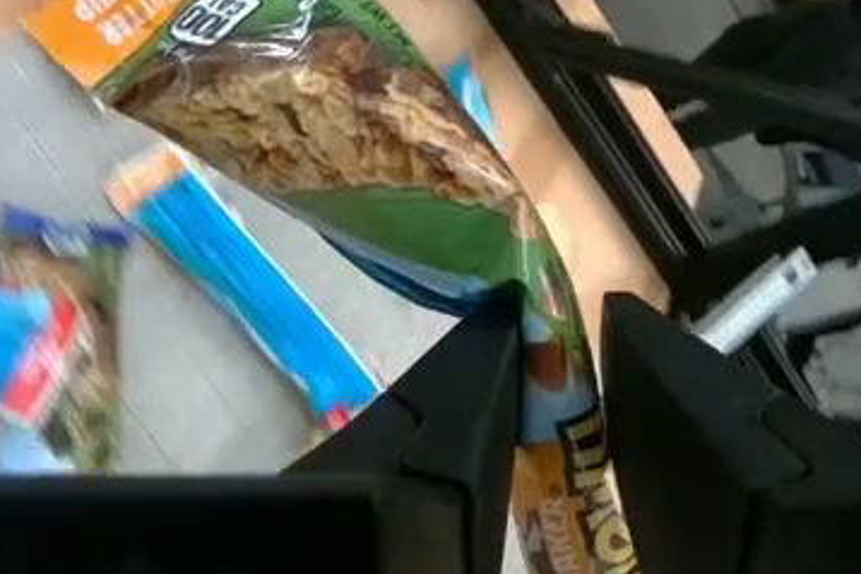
the green-and-orange granola bar at (342, 118) side relative to gripper (left/right)	Left.
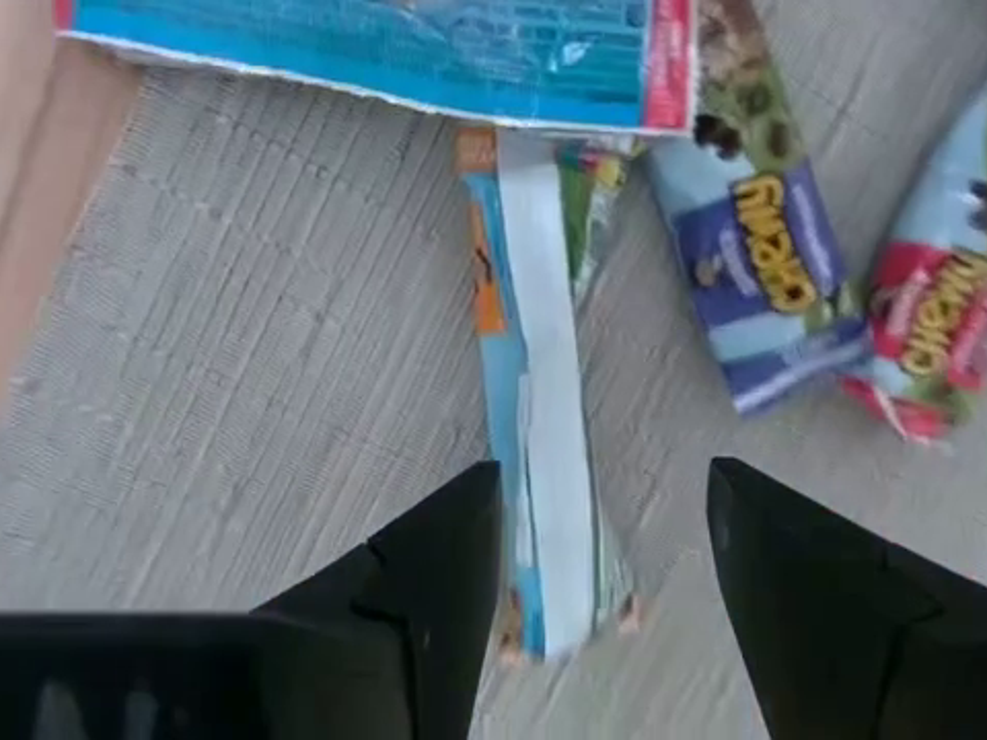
the blue bar at (547, 412) side relative to gripper (left/right)	Left.
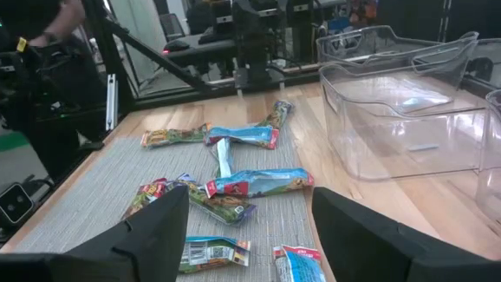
the bars at (254, 181) side relative to gripper (left/right)	Right.
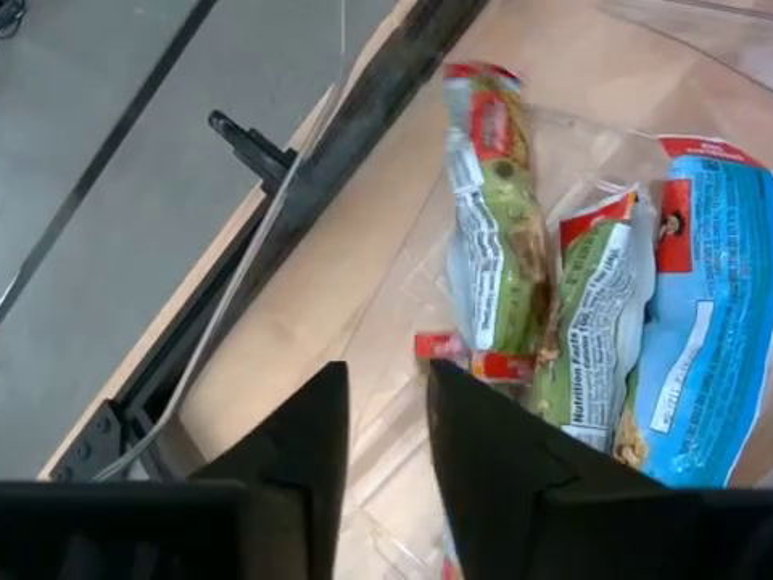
the blue bar side relative to gripper (left/right)	Right.
